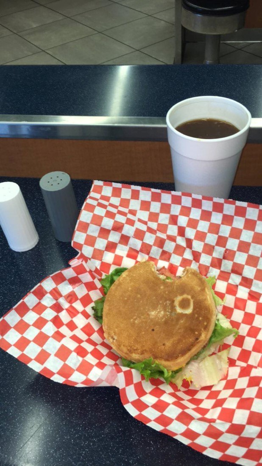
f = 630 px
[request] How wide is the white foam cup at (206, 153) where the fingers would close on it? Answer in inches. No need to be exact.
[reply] 4 inches.
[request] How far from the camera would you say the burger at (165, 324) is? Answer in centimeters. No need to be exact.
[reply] 61 centimeters.
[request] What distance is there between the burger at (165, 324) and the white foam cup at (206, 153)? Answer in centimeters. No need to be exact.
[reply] 18 centimeters.
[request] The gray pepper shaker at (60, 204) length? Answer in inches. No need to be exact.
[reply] 3 inches.
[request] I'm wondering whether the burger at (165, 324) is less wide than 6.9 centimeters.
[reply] Nope.
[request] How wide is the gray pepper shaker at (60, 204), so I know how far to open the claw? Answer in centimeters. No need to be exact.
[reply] 3 centimeters.
